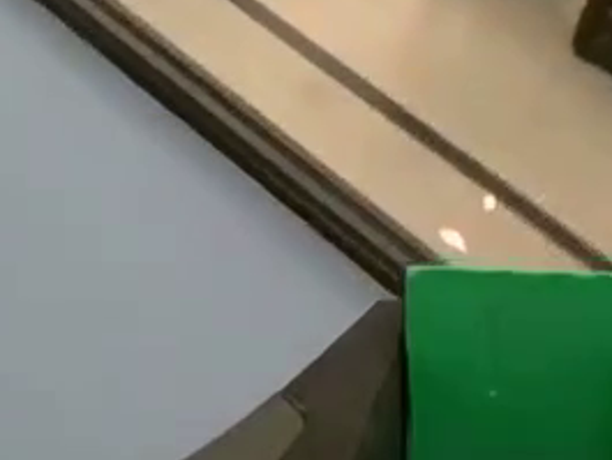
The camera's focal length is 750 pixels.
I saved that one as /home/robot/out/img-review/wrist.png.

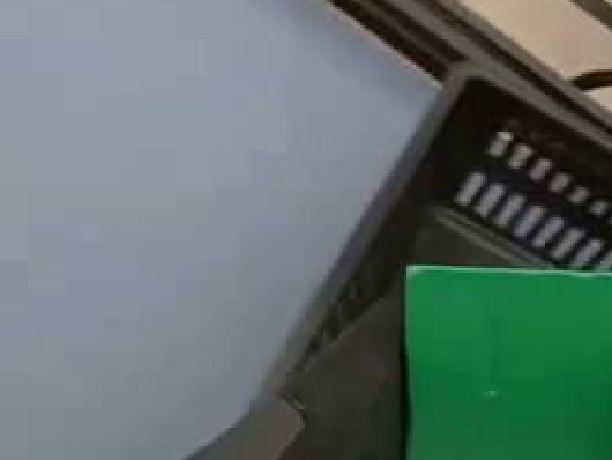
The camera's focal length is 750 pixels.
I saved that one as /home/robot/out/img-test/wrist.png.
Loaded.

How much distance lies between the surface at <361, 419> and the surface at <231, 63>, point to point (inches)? 8.2 in
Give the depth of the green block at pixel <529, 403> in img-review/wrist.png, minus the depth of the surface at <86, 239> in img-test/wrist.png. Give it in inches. -5.5 in
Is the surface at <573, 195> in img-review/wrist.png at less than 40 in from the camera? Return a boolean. false
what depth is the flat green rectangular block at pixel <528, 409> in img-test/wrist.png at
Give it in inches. 3.5 in
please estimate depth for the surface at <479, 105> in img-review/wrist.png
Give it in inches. 77.6 in
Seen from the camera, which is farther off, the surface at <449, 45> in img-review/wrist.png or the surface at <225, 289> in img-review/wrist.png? the surface at <449, 45> in img-review/wrist.png
